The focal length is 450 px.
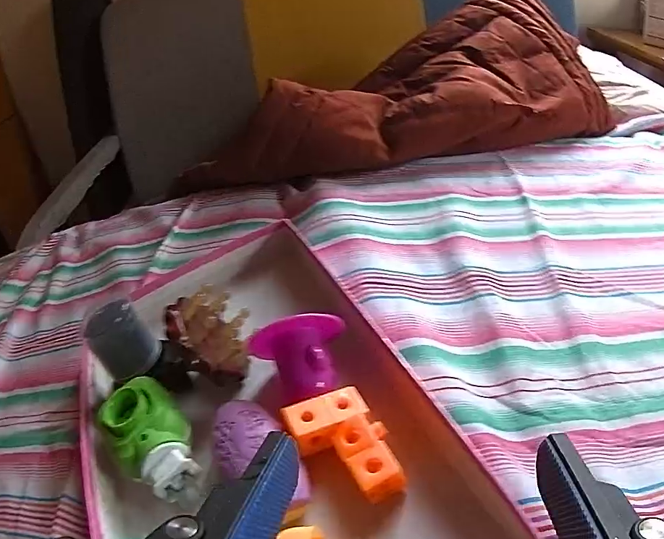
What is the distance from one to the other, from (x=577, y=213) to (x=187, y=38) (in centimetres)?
90.5

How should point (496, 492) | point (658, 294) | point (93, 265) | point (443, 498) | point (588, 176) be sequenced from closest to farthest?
point (496, 492), point (443, 498), point (658, 294), point (588, 176), point (93, 265)

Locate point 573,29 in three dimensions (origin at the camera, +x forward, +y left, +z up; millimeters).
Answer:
(827, -529, 593)

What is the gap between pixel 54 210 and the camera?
73.0 centimetres

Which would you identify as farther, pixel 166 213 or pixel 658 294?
pixel 166 213

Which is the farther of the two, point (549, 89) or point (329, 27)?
point (329, 27)

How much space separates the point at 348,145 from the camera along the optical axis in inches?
17.22

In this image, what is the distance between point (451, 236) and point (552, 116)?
9.53 inches

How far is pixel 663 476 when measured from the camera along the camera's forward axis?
16.0cm

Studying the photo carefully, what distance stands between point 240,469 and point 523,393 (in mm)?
156

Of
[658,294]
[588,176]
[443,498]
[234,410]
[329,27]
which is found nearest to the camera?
[443,498]

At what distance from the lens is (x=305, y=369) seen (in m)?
0.230

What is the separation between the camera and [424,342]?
0.845 feet

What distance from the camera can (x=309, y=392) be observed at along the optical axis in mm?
227

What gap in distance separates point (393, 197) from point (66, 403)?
0.342 meters

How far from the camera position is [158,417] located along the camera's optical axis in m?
0.222

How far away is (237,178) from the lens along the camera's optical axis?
18.74 inches

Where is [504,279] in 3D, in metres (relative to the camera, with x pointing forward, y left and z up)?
(0.303, -0.123, -0.006)

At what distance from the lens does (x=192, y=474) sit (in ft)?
0.688

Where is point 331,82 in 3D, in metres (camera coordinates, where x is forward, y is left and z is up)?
(0.921, 0.015, 0.412)

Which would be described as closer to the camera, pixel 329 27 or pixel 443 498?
pixel 443 498

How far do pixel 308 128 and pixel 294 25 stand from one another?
1.922 ft

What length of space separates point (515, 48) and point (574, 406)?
0.498m
